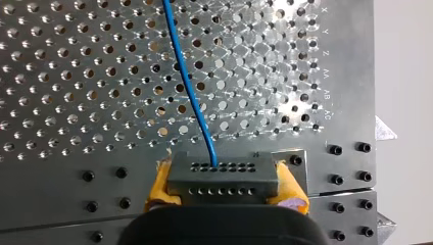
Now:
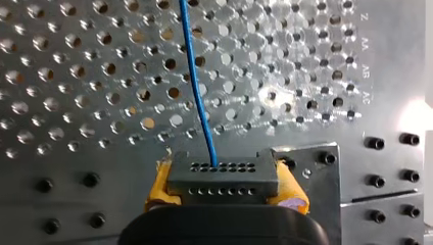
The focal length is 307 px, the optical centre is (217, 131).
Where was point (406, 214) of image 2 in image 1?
[362, 207]
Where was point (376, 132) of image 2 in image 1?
[335, 141]
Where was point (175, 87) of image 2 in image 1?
[182, 105]
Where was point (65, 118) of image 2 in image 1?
[104, 127]
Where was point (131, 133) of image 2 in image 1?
[150, 138]
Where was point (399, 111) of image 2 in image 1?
[354, 125]
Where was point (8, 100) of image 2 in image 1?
[64, 113]
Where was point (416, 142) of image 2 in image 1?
[367, 149]
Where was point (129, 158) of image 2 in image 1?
[148, 157]
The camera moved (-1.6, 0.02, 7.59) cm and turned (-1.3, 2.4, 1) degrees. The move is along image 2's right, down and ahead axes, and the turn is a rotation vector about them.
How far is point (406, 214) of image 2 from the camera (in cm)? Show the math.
Match in image 1: (362, 207)
Lens distortion: small
With the camera's turn undone = (362, 207) rotated by (1.3, -2.4, -1) degrees = (347, 196)
Shift in x = 347 - 406 = -59 px
Pixels from centre = 347 - 217 = 130 px
Depth = (focal length * move right - pixels from centre * move ahead) / shift = (307 * (-1.6) - 130 * 7.59) / (-59) = (-491.2 - 986.7) / (-59) = -1477.9 / (-59) = 25.0 cm
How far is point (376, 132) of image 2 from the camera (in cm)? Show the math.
Match in image 1: (335, 141)
Lens distortion: small
With the camera's turn undone = (335, 141) rotated by (1.3, -2.4, -1) degrees = (321, 132)
Shift in x = 321 - 376 = -55 px
Pixels from centre = 321 - 217 = 104 px
Depth = (focal length * move right - pixels from centre * move ahead) / shift = (307 * (-1.6) - 104 * 7.59) / (-55) = (-491.2 - 789.36) / (-55) = -1280.56 / (-55) = 23.3 cm
